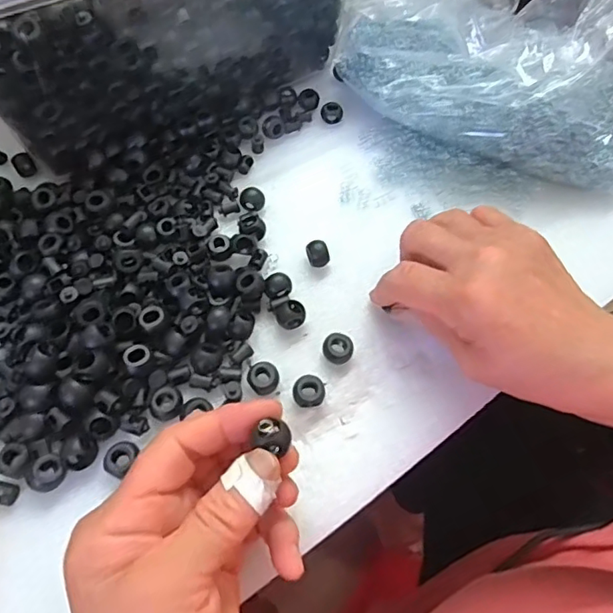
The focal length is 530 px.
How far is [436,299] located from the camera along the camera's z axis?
0.876 ft

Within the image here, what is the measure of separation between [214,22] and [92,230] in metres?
0.158

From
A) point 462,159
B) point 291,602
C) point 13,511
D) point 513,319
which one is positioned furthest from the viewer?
point 291,602

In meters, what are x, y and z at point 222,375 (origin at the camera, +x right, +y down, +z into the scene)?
(-0.046, 0.036, 0.315)

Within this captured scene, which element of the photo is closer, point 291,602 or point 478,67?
point 478,67

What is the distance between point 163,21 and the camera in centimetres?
31.0

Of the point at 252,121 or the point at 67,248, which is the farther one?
the point at 252,121

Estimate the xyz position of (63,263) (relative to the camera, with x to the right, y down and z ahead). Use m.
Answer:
(-0.149, -0.029, 0.335)

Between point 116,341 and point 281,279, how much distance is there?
101 millimetres

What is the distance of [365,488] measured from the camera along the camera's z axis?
30.0 cm

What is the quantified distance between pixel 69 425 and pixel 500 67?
333 millimetres

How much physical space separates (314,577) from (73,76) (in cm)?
85.0

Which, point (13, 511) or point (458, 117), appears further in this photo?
point (458, 117)

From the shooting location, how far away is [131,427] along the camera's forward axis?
304 millimetres

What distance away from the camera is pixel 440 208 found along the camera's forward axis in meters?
0.371

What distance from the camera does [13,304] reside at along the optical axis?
331 millimetres

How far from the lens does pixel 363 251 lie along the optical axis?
1.186 ft

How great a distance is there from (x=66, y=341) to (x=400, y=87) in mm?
276

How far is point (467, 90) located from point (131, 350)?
0.885 ft

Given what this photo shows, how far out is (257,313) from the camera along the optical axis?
33.8 cm

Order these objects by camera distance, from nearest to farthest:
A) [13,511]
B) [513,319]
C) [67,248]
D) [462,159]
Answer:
[513,319]
[13,511]
[67,248]
[462,159]

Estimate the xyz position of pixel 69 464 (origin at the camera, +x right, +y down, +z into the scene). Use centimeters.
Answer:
(-11.9, 7.6, 29.2)

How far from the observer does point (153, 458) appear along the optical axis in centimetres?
24.3
